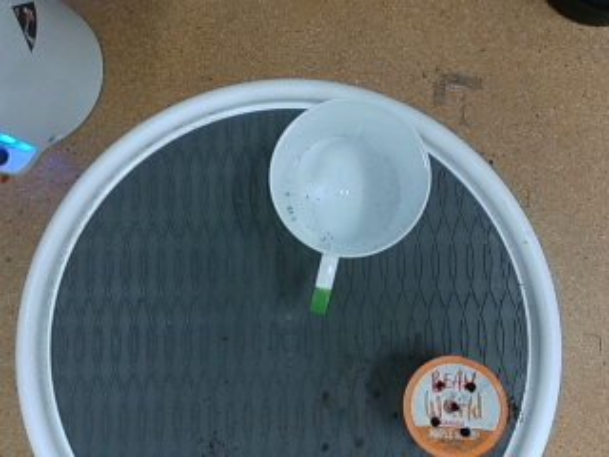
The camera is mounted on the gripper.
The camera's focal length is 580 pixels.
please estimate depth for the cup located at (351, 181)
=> The depth is 32.9 centimetres.
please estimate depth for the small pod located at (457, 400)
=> The depth is 29.2 centimetres.
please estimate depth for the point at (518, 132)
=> The depth is 52.5 centimetres.
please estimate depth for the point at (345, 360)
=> The depth is 33.5 centimetres.
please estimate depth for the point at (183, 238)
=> The depth is 34.0 centimetres.
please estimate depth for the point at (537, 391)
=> The depth is 32.7 centimetres.
